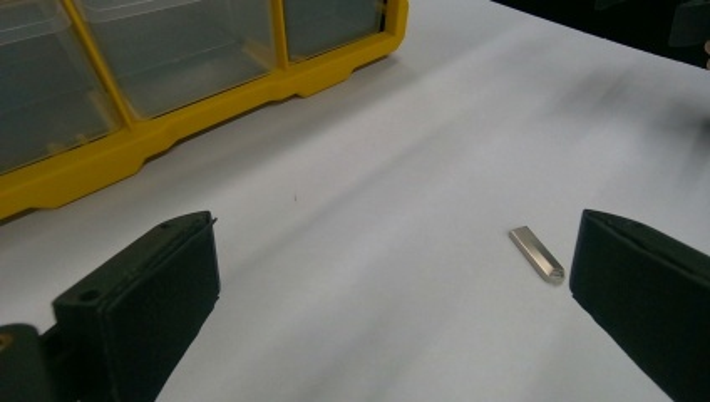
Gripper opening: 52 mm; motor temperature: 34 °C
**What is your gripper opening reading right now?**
My gripper opening reads 52 mm.

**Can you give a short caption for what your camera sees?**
A small metallic stick lies on a white surface between two dark gripper fingers, with a yellow-framed organizer behind.

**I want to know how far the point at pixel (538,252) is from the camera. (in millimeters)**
Maybe 209 millimeters.

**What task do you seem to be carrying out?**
I seem to be getting ready to pick up the small metallic object on the white surface, though the photo alone can't confirm it.

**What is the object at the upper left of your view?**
It is a yellow-framed storage organizer with clear compartments.

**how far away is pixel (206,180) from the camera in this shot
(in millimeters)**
I'd estimate 238 millimeters.

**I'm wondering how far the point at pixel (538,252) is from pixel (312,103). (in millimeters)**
That's roughly 204 millimeters.

